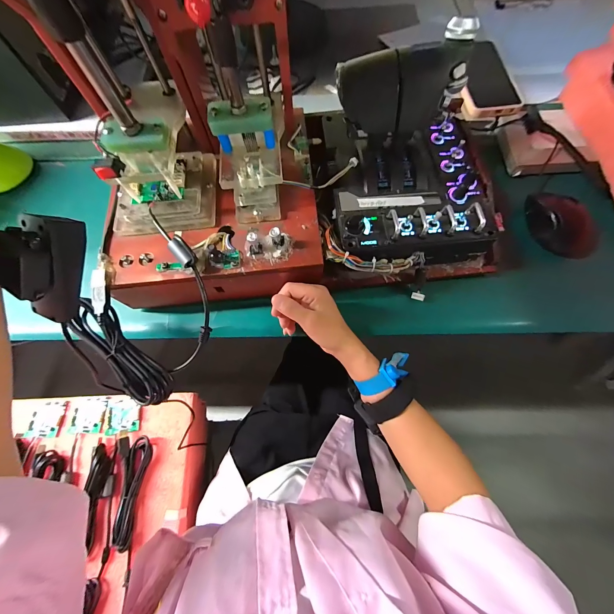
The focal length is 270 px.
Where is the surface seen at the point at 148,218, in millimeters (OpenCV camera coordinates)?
(-176, -98, 307)

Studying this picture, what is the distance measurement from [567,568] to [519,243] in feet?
4.895

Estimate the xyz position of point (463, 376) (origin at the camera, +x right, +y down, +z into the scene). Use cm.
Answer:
(79.0, 35.0, 136.7)

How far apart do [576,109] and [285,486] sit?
0.723 m

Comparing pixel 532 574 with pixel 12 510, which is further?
pixel 532 574

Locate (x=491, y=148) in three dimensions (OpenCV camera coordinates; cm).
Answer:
(30.2, -25.8, 44.7)

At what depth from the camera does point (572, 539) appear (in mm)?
1038

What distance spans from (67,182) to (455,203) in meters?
0.640

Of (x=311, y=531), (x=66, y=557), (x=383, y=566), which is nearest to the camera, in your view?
(x=66, y=557)

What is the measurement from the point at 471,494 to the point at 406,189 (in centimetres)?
33.9

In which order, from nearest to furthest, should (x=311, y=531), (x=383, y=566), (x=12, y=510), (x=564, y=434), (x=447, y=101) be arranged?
(x=12, y=510) < (x=383, y=566) < (x=311, y=531) < (x=447, y=101) < (x=564, y=434)

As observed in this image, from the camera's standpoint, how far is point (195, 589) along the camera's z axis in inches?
7.37

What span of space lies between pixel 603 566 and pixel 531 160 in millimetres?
1455

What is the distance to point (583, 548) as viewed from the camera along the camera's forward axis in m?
1.007

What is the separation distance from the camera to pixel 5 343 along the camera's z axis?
0.598ft

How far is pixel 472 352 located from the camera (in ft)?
4.349

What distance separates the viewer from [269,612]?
0.617ft

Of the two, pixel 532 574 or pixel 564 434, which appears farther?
pixel 564 434

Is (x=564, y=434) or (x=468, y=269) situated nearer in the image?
(x=468, y=269)

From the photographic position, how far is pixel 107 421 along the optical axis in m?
0.472

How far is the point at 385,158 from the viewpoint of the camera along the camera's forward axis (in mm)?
345

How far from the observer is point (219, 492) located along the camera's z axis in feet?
1.475

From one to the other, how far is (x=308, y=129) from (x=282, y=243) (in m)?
0.189
